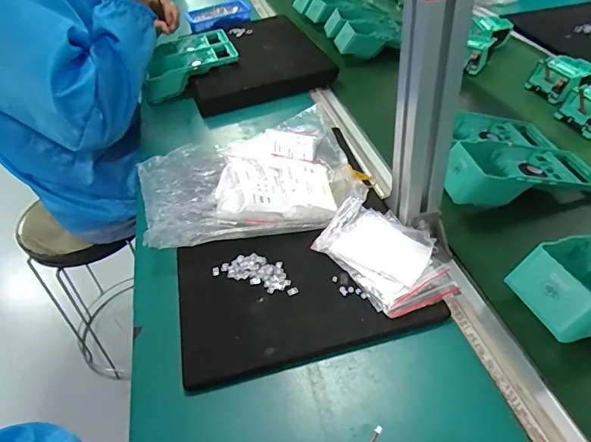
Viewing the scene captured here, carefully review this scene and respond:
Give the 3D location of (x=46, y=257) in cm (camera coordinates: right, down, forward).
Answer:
(-54.8, 8.1, 98.0)

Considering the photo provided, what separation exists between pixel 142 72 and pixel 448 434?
0.699 metres

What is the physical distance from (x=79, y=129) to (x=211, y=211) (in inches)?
11.63

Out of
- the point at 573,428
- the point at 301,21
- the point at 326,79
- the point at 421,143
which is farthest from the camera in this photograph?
the point at 301,21

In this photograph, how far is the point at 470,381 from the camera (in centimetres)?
37.1

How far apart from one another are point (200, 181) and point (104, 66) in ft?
0.962

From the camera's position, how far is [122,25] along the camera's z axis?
695 mm

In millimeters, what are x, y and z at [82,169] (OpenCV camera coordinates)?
(-395, -95, 828)

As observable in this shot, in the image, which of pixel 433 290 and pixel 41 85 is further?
pixel 41 85

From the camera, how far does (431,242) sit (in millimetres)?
451

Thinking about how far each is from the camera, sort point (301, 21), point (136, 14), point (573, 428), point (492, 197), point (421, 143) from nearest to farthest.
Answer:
point (573, 428) → point (421, 143) → point (492, 197) → point (136, 14) → point (301, 21)

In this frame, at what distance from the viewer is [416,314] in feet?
1.343

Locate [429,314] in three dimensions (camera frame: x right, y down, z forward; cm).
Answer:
(12.3, 8.6, 40.9)

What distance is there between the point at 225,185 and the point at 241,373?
23.4 centimetres

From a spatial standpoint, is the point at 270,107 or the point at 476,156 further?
the point at 270,107

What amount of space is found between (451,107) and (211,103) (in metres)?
0.489

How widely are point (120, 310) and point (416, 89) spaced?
1.325 meters

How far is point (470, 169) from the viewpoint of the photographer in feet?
1.669

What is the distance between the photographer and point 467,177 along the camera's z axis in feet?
1.657

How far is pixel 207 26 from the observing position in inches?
41.20

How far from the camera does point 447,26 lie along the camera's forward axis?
34.8 centimetres

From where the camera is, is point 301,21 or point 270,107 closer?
point 270,107

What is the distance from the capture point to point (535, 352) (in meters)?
0.395
